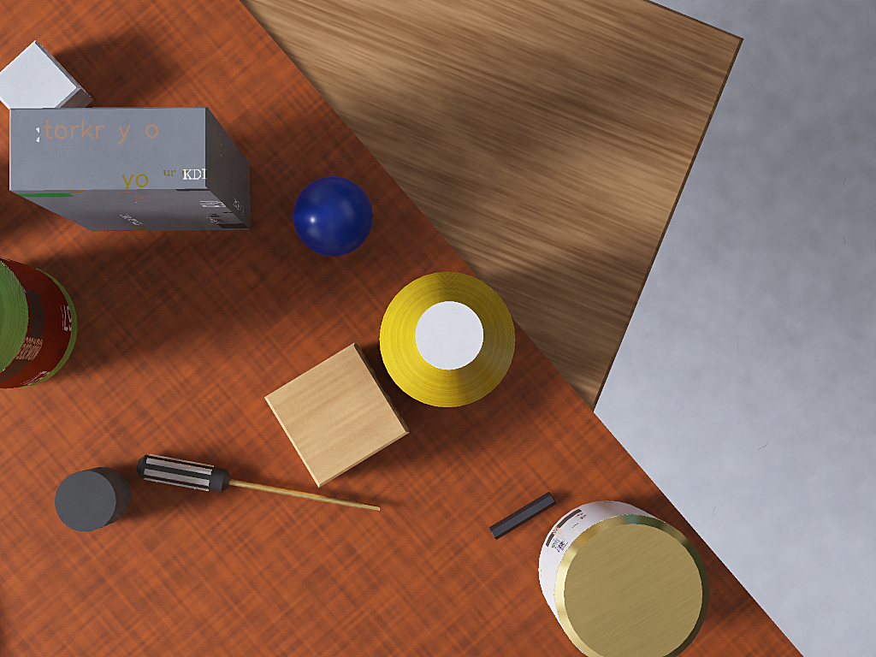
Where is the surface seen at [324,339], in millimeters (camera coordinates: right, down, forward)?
(-62, 6, 868)

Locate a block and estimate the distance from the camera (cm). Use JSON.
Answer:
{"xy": [337, 414], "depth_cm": 81.2}

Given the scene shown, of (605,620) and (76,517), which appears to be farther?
(76,517)

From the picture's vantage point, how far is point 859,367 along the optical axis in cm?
176.0

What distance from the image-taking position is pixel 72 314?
0.856 metres

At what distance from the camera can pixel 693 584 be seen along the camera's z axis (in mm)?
755

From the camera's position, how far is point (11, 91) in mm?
836

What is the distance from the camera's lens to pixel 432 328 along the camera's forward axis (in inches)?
27.52

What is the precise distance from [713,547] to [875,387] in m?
0.252

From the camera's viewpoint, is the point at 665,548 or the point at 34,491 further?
the point at 34,491

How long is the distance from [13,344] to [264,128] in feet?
0.668

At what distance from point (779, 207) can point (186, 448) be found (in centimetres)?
105.8

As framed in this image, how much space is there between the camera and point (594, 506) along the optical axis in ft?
2.743

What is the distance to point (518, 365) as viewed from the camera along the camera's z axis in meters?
0.868

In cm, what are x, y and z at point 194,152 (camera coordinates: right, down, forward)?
(-10.6, -7.7, 69.5)

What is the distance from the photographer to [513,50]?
878 millimetres

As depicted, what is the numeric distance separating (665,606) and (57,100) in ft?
1.334

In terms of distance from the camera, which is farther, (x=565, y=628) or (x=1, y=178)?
(x=1, y=178)
